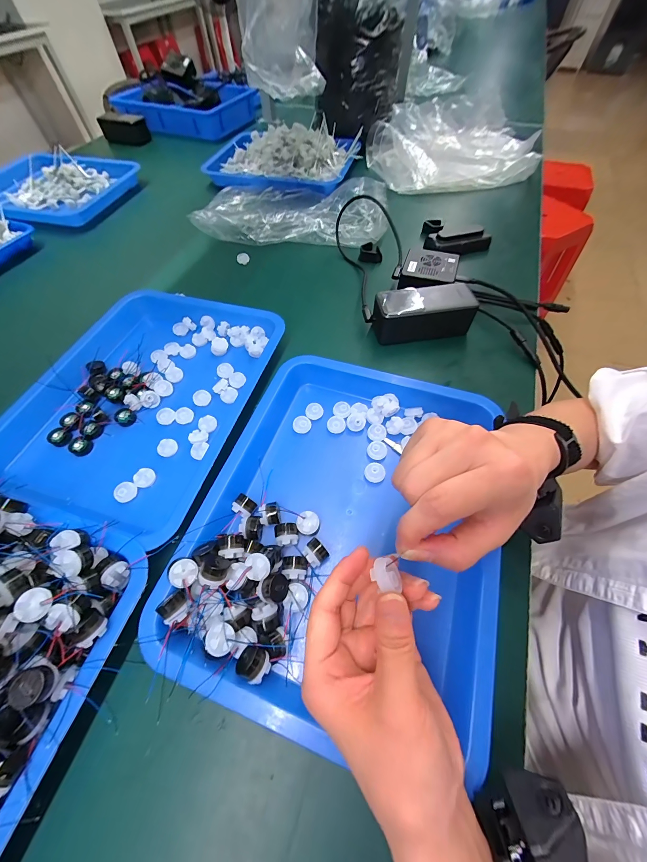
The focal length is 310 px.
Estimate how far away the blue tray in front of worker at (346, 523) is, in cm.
29.4
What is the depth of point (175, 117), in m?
0.84
